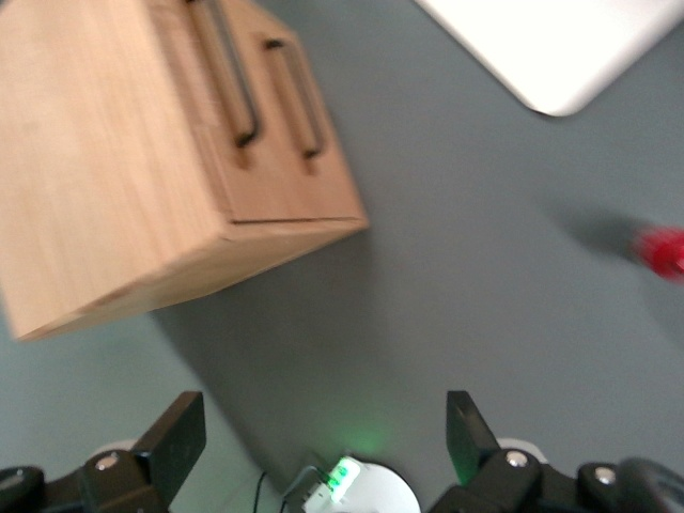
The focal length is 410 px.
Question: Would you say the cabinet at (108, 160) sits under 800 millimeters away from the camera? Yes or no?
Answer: Yes.

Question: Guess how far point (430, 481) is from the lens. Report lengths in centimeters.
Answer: 66.5 centimeters.

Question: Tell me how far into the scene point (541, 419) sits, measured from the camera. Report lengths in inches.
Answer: 22.8 inches.

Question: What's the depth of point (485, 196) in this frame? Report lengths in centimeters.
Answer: 57.2 centimeters.

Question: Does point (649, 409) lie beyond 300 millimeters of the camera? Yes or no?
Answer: Yes.

